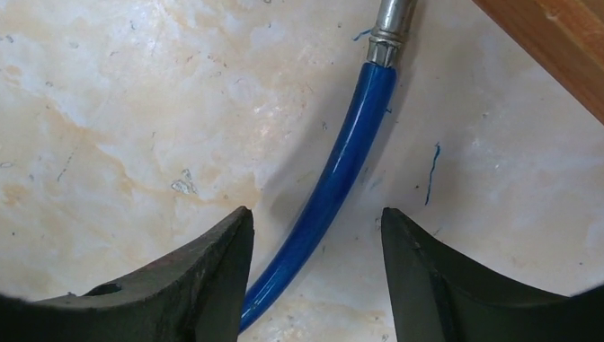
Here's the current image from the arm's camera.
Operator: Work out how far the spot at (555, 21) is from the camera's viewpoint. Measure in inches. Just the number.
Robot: 3.0
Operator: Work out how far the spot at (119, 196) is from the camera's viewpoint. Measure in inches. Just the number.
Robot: 7.0
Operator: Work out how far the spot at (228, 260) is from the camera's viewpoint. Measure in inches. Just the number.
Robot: 4.3
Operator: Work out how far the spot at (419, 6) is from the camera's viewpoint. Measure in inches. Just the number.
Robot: 4.9
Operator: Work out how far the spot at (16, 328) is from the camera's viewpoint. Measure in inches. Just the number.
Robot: 1.6
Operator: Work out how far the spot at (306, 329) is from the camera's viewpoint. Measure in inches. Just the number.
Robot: 7.1
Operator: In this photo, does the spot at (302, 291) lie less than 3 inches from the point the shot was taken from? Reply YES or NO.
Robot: NO
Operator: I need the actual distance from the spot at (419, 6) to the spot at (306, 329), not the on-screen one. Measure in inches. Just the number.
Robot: 5.6
